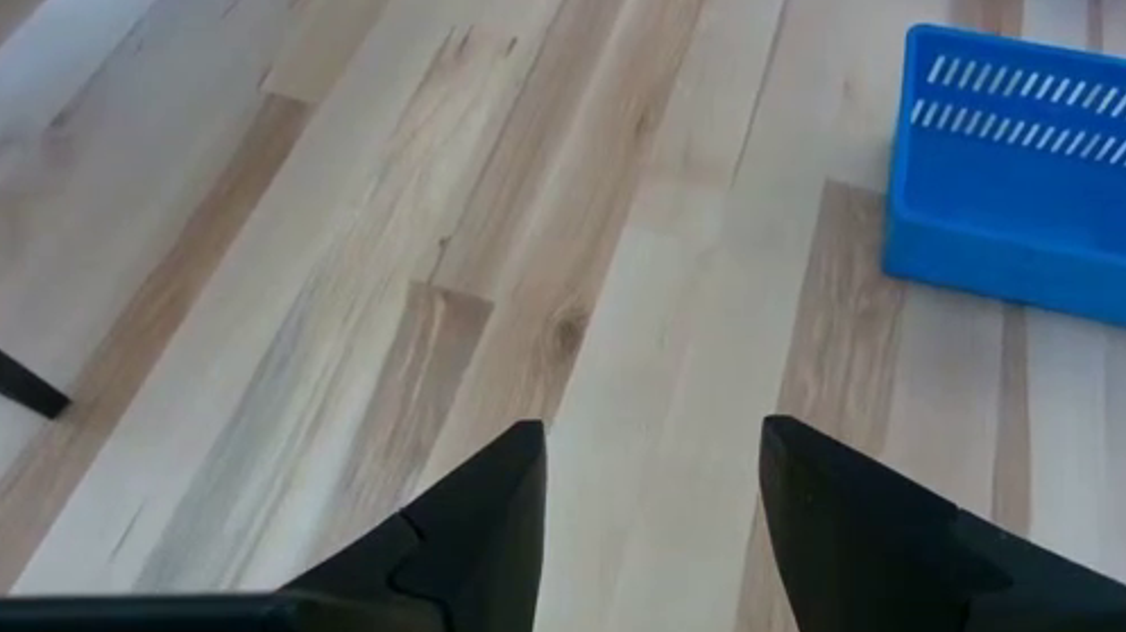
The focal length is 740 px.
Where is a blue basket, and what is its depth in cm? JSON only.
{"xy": [1093, 205], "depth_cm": 36.1}
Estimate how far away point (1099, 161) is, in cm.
36.8
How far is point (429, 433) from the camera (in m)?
0.308
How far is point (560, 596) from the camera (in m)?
0.278
